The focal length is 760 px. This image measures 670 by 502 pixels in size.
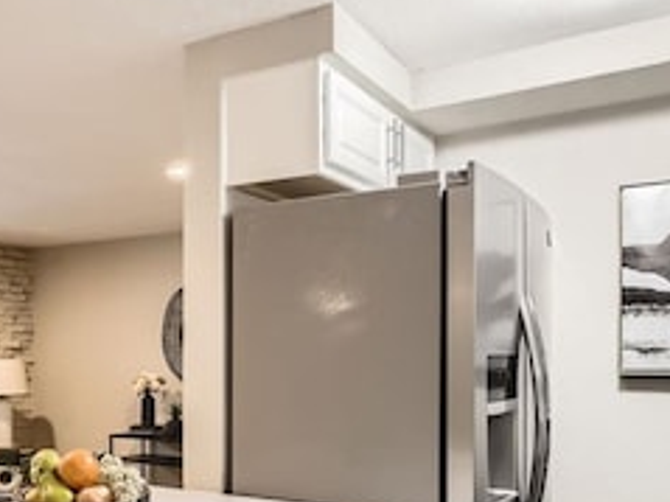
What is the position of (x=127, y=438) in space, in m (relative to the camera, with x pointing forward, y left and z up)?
(5.43, 1.56, -1.41)

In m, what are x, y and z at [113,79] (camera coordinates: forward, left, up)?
(2.71, 0.79, 0.58)

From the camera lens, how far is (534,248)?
2.34 m

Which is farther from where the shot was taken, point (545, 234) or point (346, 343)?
point (545, 234)

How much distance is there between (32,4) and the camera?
2.15m

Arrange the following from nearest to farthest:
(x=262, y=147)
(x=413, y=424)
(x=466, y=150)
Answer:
(x=413, y=424), (x=262, y=147), (x=466, y=150)

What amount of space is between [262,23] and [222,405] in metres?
1.11

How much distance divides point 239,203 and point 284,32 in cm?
50

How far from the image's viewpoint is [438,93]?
2.69 meters

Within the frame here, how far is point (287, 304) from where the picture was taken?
7.09ft

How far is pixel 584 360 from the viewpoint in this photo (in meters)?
2.65

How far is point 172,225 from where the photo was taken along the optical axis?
560 centimetres

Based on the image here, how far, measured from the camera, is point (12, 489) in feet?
4.93

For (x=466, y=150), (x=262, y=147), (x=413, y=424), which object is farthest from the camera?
(x=466, y=150)

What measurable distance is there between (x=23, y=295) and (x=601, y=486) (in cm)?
525

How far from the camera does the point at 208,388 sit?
226 centimetres

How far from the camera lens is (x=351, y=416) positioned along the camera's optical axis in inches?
79.8

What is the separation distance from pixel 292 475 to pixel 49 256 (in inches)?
197

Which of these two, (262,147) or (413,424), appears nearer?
(413,424)

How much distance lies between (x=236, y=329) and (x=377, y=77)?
0.89 m

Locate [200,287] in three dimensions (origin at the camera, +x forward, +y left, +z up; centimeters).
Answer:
(234, 42, -12)

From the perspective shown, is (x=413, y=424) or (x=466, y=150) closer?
(x=413, y=424)

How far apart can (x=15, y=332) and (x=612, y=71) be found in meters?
5.32
